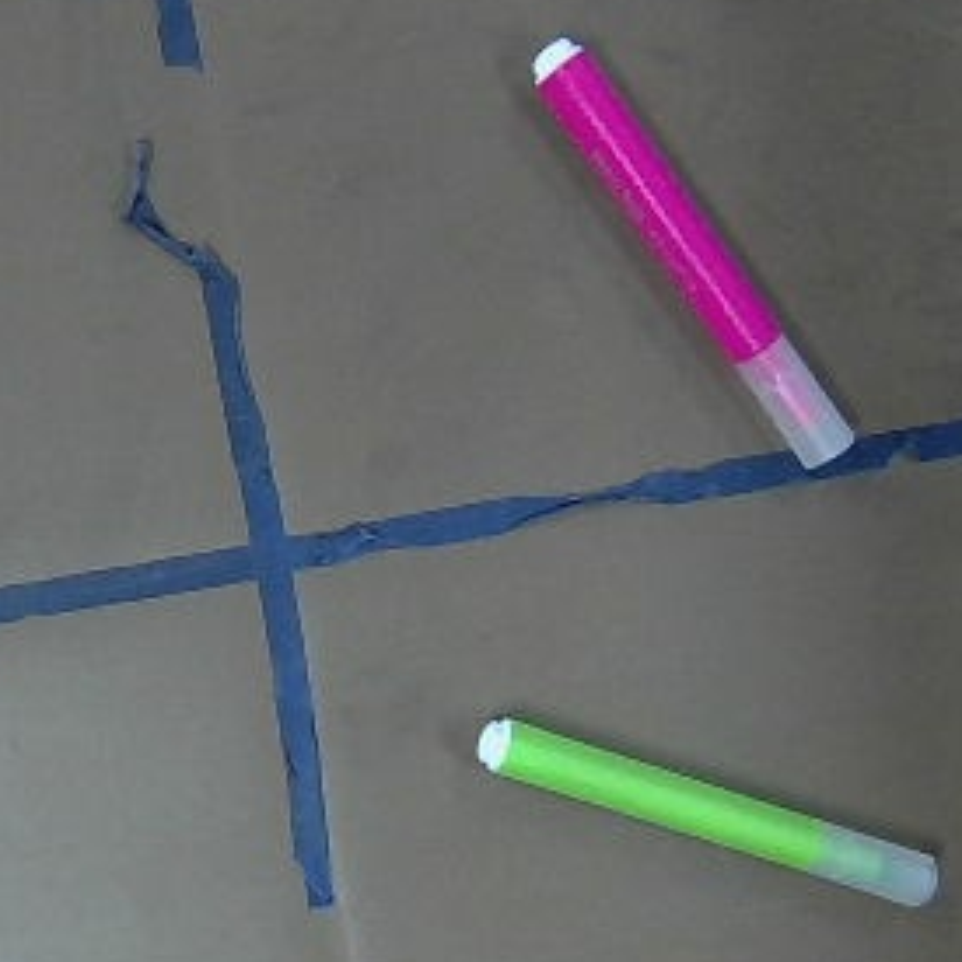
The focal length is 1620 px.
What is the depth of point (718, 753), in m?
0.460
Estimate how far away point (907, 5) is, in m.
0.434
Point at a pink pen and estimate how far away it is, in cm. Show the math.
Location: (603, 124)
Edges: (546, 46), (836, 454)
Apparent size = sqrt((836 - 546)**2 + (454 - 46)**2) = 501 px
Actual size ~ 13.4 cm
Depth = focal length * actual size / apparent size = 1620 * 13.4 / 501 = 43.3 cm
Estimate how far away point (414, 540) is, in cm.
45.3
